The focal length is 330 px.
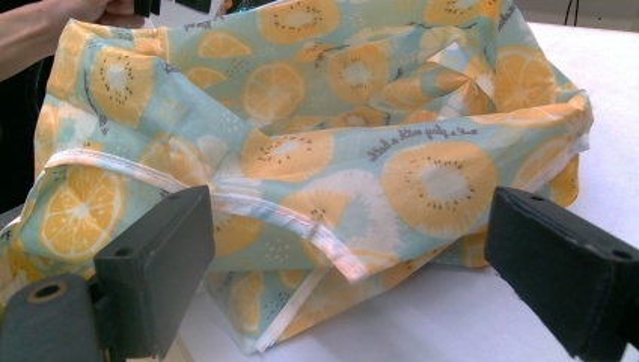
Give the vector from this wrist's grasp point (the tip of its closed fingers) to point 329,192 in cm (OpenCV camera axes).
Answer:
(-0.4, -0.1, 3.0)

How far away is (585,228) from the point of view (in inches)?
2.88

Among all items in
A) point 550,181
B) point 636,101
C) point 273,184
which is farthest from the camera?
point 636,101

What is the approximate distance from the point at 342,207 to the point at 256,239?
0.134 feet

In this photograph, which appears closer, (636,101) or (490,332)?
(490,332)

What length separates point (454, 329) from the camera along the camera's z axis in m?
0.159

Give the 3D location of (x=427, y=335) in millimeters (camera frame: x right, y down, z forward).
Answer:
(53, 76, 159)

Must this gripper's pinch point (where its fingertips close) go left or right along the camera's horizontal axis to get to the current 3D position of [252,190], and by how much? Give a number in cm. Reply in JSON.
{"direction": "left", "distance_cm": 3.8}

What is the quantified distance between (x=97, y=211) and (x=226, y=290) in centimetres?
7.3

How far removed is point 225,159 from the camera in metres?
0.150

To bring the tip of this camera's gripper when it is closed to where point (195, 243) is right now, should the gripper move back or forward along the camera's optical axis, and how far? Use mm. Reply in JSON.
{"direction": "back", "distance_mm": 28}

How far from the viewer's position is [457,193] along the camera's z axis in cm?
14.6

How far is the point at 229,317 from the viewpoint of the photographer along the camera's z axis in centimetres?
17.1

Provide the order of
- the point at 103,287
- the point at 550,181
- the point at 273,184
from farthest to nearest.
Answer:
the point at 550,181
the point at 273,184
the point at 103,287

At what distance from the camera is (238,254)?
0.490ft

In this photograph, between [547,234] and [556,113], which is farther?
[556,113]

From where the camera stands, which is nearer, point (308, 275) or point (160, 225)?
point (160, 225)

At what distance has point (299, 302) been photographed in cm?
16.4

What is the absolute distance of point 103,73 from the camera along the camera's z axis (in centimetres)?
15.8

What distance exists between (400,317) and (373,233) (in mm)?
59

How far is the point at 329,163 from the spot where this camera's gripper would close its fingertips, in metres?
0.040

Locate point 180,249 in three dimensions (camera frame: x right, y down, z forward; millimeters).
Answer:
(-32, 16, 76)

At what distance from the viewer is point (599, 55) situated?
1.073ft

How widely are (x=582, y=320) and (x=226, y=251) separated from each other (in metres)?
0.126

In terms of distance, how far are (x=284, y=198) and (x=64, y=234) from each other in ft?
0.349

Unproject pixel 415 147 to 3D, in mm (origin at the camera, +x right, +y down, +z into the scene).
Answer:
(44, -15, 151)
